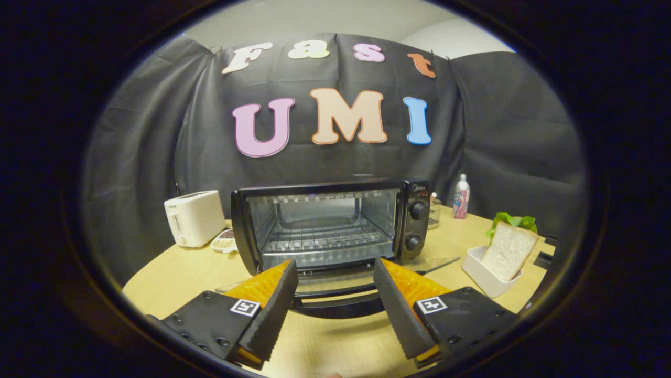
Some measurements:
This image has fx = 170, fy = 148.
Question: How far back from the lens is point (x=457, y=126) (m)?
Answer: approximately 0.849 meters

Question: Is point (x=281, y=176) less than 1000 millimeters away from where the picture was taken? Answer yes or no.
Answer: yes

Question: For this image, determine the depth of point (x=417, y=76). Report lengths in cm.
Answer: approximately 73.6 centimeters

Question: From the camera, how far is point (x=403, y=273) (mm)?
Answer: approximately 110 millimeters

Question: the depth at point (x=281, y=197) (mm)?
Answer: approximately 226 millimeters

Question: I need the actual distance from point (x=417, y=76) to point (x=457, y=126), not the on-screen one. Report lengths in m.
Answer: approximately 0.459 meters

